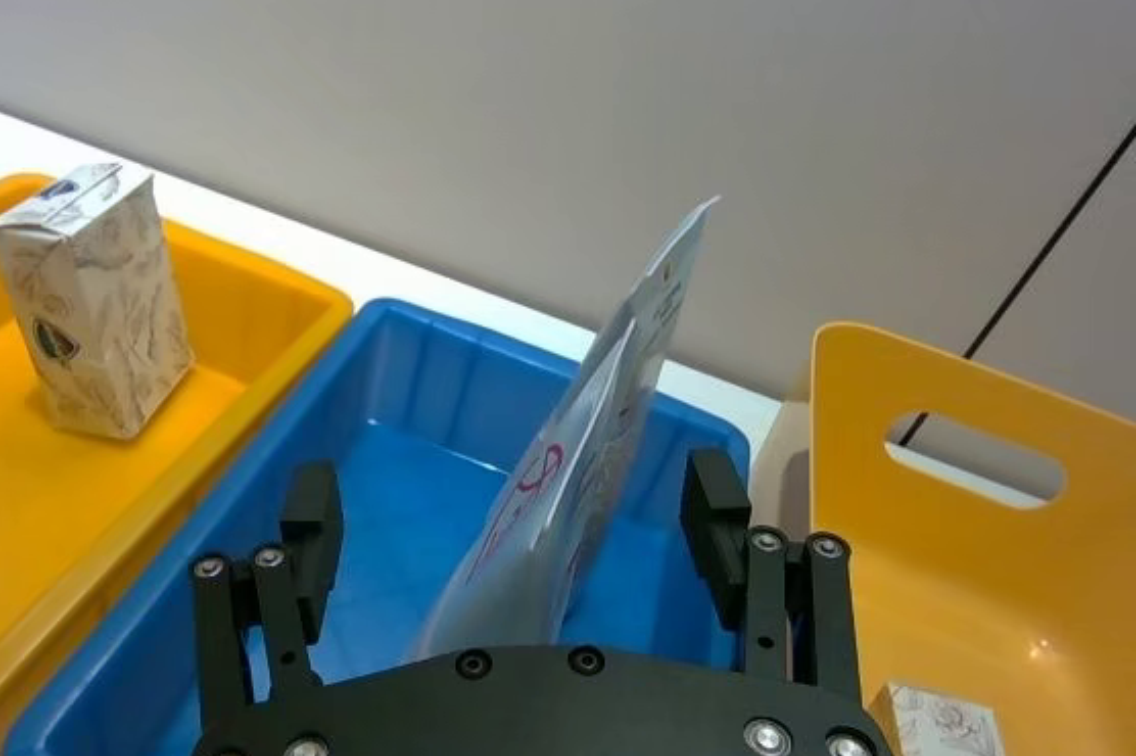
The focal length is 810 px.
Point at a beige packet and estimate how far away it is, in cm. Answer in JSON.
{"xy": [90, 301], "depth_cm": 29.9}
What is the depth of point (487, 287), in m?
0.538
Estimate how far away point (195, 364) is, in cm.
39.6
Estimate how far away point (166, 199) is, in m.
0.525
